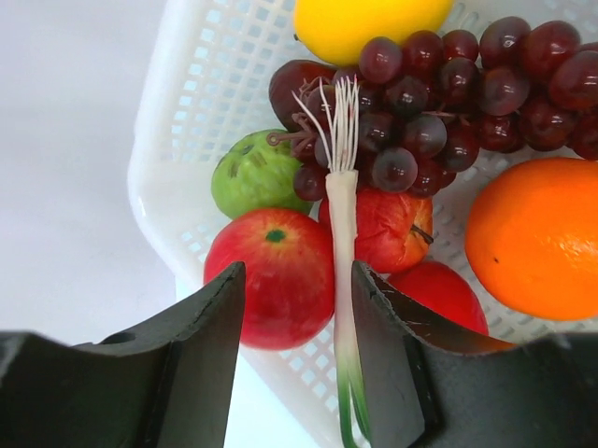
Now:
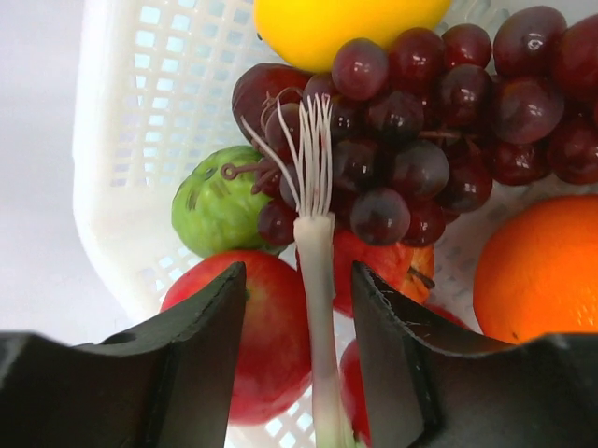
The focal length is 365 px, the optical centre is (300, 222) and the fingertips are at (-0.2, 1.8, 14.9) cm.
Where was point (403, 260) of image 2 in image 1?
[408, 215]
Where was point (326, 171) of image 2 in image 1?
[353, 135]
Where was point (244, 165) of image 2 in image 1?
[284, 135]
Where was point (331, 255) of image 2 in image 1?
[354, 203]
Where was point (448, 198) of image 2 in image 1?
[446, 158]
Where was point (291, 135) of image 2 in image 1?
[328, 107]
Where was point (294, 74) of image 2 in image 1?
[322, 68]
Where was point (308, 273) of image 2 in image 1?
[336, 216]
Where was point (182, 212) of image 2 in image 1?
[224, 179]
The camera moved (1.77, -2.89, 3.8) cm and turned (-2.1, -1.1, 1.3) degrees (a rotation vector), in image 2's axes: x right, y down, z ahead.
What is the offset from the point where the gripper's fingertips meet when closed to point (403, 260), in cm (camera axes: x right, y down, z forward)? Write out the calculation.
In image 1: (408, 215)
Lens distortion: small
Without the rotation = (408, 215) rotated by (2.1, 1.1, -1.3) degrees = (415, 199)
Disparity in y = 199 − 260 = -61 px
Pixels from centre = 199 − 222 = -23 px
Depth = (focal length × move down − pixels from centre × move ahead) ÷ disparity = (365 × (-2.89) − (-23) × 3.8) ÷ (-61) = (-1054.85 − (-87.4)) ÷ (-61) = -967.45 ÷ (-61) = 15.9 cm
Right of the camera = (x − centre x) × depth ÷ focal length = (403 − 300) × 15.9 ÷ 365 = 4.5 cm
Down from the camera = (y − centre y) × depth ÷ focal length = (260 − 222) × 15.9 ÷ 365 = 1.7 cm
From the fingertips = (right, down, depth) − fingertips = (4.5, 1.7, 15.9) − (-0.2, 1.8, 14.9) = (4.7, -0.1, 1.0) cm
Between the fingers? maybe
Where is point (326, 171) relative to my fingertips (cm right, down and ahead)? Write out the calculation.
In image 1: (353, 135)
Lens distortion: small
Without the rotation = (353, 135) rotated by (2.1, 1.1, -1.3) degrees = (359, 119)
Disparity in y = 119 − 171 = -52 px
Pixels from centre = 119 − 222 = -103 px
Depth = (focal length × move down − pixels from centre × move ahead) ÷ disparity = (365 × (-2.89) − (-103) × 3.8) ÷ (-52) = (-1054.85 − (-391.4)) ÷ (-52) = -663.45 ÷ (-52) = 12.8 cm
Right of the camera = (x − centre x) × depth ÷ focal length = (326 − 300) × 12.8 ÷ 365 = 0.9 cm
Down from the camera = (y − centre y) × depth ÷ focal length = (171 − 222) × 12.8 ÷ 365 = -1.8 cm
From the fingertips = (right, down, depth) − fingertips = (0.9, -1.8, 12.8) − (-0.2, 1.8, 14.9) = (1.1, -3.6, -2.1) cm
Between the fingers? no
